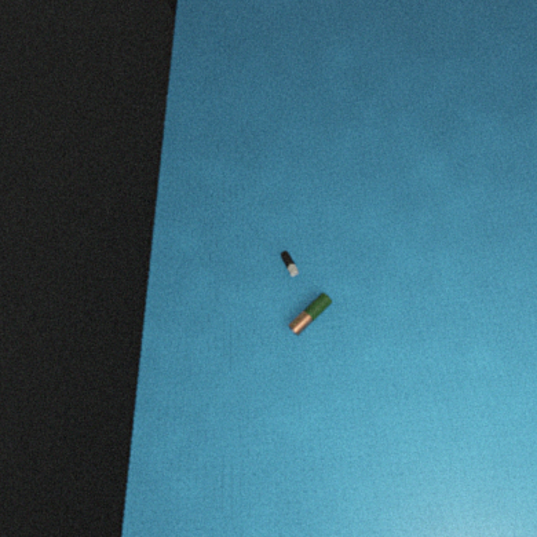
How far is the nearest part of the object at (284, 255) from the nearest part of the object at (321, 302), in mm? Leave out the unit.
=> 53
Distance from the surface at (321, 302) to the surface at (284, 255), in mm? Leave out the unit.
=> 103
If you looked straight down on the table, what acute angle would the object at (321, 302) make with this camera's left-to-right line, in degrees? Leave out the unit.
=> 43
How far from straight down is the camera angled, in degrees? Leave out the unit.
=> 33
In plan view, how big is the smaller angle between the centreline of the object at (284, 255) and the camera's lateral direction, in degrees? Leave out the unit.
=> 68
